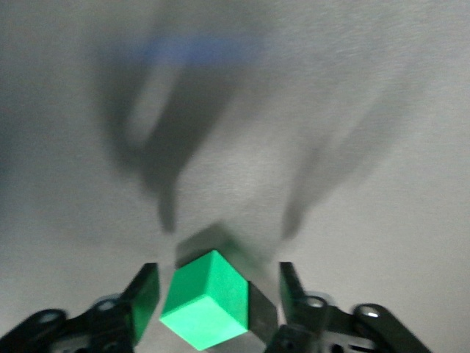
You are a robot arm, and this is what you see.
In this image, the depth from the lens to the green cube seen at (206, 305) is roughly 15 cm.
